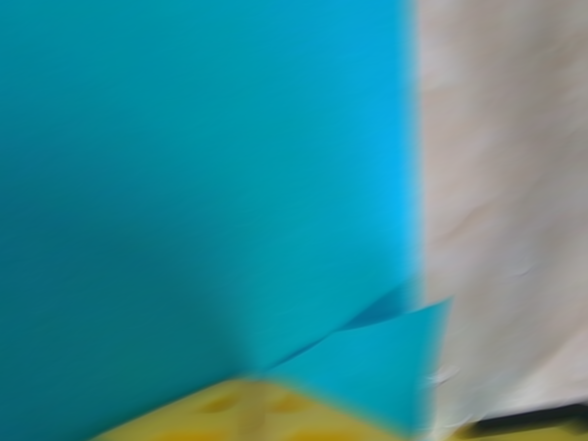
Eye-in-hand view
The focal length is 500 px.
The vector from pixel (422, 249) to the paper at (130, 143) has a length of 3.3 inches.
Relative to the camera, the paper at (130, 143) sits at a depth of 2.7 inches.
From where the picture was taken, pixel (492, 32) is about 5.1 inches away.
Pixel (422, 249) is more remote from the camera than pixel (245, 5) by 2.0 inches.
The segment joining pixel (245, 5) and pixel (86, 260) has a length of 1.8 inches.
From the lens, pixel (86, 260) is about 2.6 inches away.
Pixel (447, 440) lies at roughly 5.9 inches from the camera.
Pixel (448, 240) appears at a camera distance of 5.4 inches.
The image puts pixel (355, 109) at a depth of 3.9 inches.
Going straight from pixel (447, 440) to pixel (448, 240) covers 2.4 inches.
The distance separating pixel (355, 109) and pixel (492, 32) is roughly 2.2 inches.
